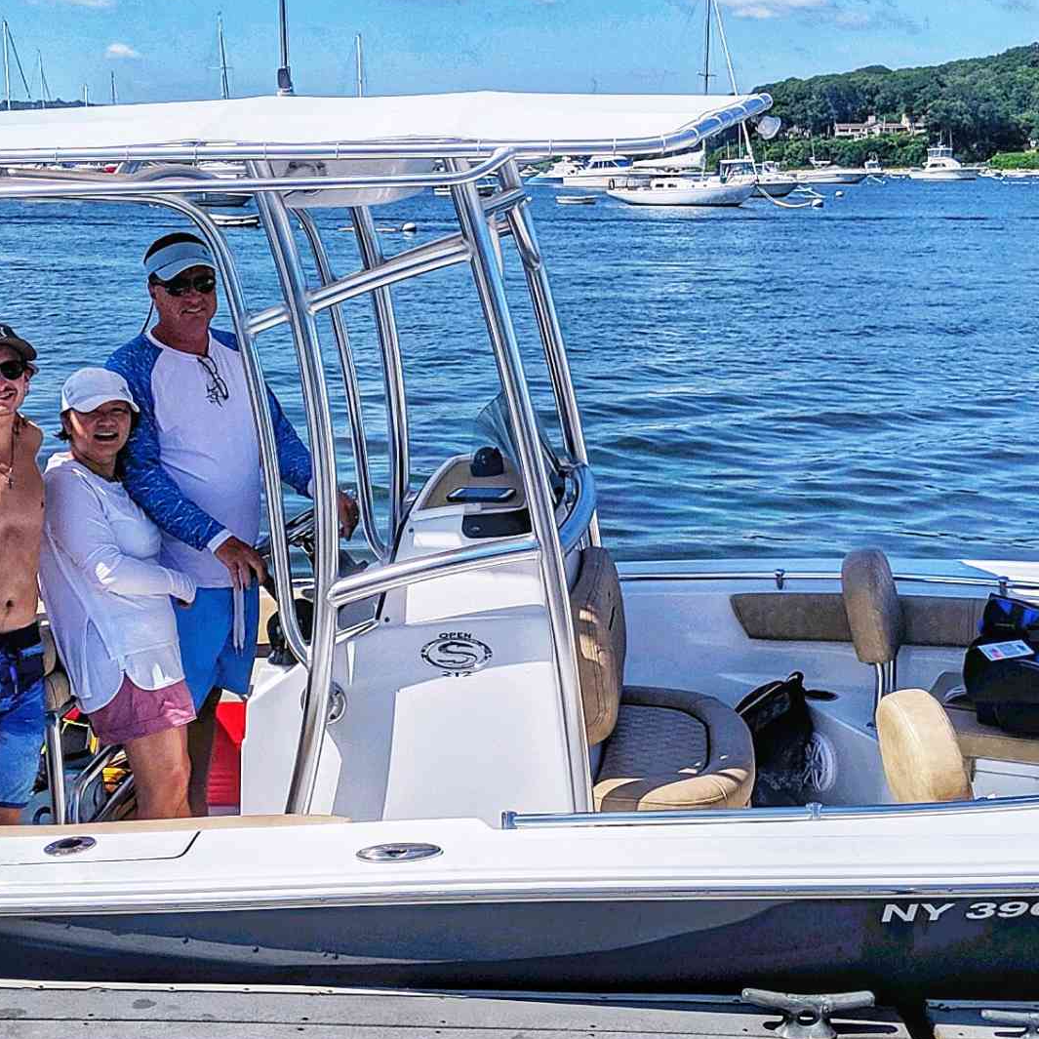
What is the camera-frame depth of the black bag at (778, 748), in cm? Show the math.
Opposite edges: (793, 672), (792, 807)
True size parallel to the image plane ≈ 35.7 cm
Apparent size = sqrt((793 - 792)^2 + (807 - 672)^2) = 135 px
Focal length ≈ 1480 px
Depth = focal length * true size / apparent size = 1480 * 35.7 / 135 = 391.4 cm
